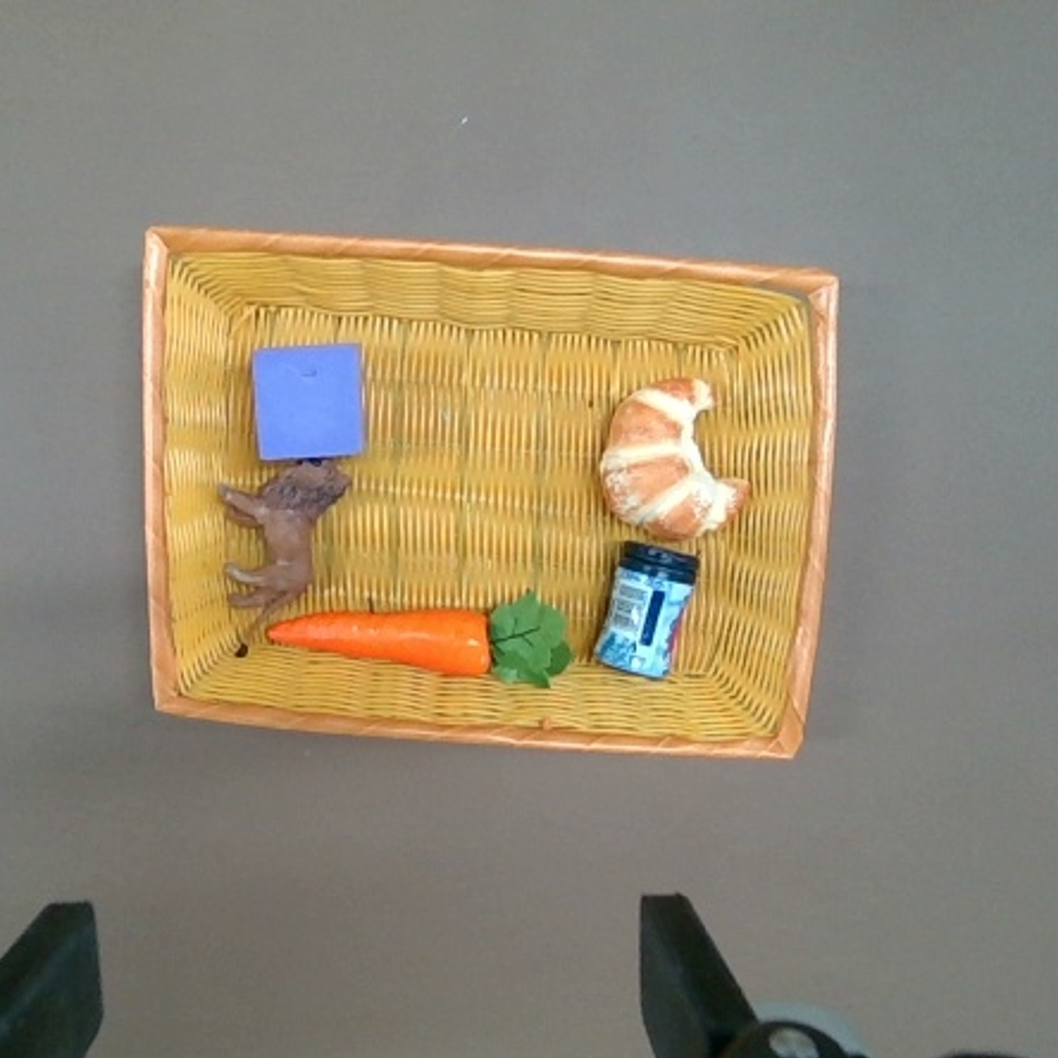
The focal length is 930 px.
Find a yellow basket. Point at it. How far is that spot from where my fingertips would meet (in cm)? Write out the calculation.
Where the fingertips would meet: pixel (374, 911), depth ≈ 16.4 cm
Yellow basket: pixel (506, 351), depth ≈ 57.1 cm
Forward = object depth - fingertip depth = 57.1 - 16.4 = 40.7 cm
Right of the fingertips ≈ 5.5 cm
Down from the fingertips ≈ -19.9 cm
Straight-line distance = sqrt(forward^2 + right^2 + down^2) = sqrt(40.7^2 + 5.5^2 + (-19.9)^2) = 45.6 cm
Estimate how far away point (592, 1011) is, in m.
0.617
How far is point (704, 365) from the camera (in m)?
0.568
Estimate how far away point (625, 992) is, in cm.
61.5
